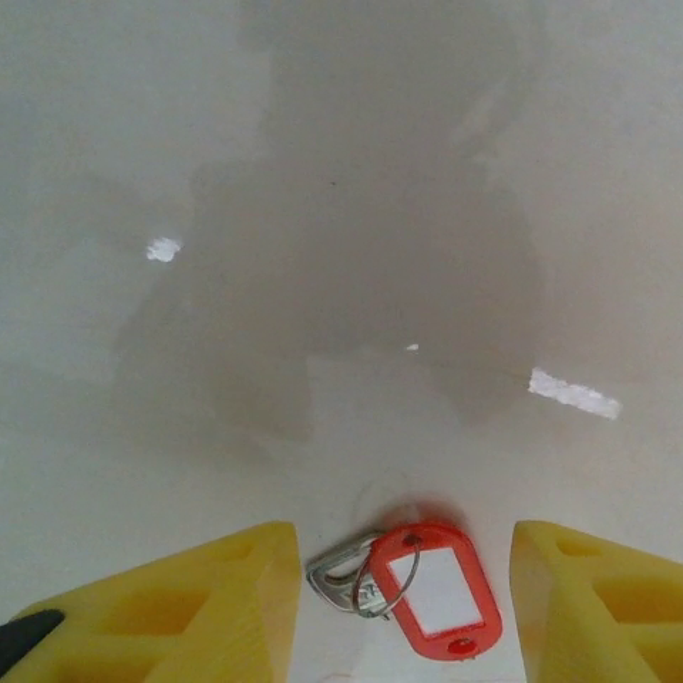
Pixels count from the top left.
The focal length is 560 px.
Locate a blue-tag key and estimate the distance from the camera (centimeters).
The camera can't see the blue-tag key from here.
Point to the glossy red-tagged key, then give the depth in centimeters.
column 430, row 594, 12.1 cm
